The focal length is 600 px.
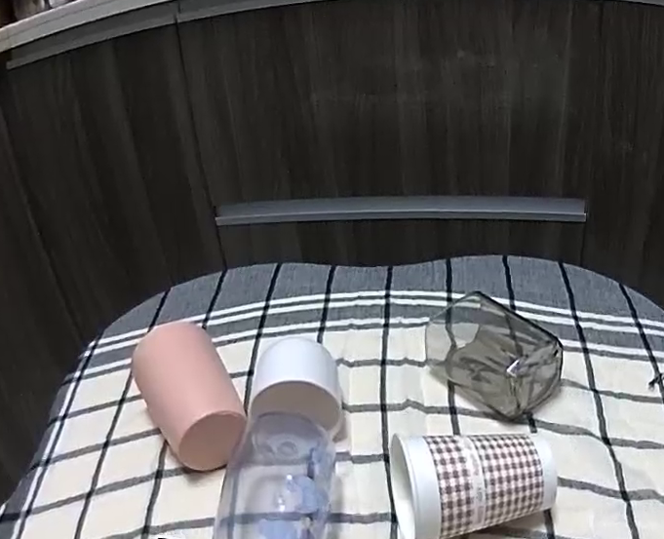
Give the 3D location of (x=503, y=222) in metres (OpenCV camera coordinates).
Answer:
(0.258, -0.075, 0.888)

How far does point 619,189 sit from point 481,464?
0.647 m

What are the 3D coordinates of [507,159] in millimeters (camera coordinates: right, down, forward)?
(249, -166, 842)

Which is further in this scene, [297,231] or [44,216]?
[44,216]

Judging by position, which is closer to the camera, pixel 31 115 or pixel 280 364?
pixel 280 364

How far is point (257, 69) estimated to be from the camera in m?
0.846

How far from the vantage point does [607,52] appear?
724mm

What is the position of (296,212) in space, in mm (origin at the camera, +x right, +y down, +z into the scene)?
(-57, -90, 953)

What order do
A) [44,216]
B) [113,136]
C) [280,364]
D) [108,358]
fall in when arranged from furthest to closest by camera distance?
[44,216]
[113,136]
[108,358]
[280,364]

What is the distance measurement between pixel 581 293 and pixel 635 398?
153 mm

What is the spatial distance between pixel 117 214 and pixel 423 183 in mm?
536

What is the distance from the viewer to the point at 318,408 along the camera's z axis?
1.367 feet

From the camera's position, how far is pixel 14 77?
3.002ft

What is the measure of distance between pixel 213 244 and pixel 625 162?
0.674 meters

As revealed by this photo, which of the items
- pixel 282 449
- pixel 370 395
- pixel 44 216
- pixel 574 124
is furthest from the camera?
pixel 44 216

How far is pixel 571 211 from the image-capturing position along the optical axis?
0.854 meters

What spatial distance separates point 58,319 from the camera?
1.143m

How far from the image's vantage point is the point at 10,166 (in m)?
0.991

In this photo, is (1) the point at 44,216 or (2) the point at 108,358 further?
(1) the point at 44,216

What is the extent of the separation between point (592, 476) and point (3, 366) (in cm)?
98.7

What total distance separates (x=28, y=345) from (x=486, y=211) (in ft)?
2.812

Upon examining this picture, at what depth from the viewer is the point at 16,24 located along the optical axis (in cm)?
84.1

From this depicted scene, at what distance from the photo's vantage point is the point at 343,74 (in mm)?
827
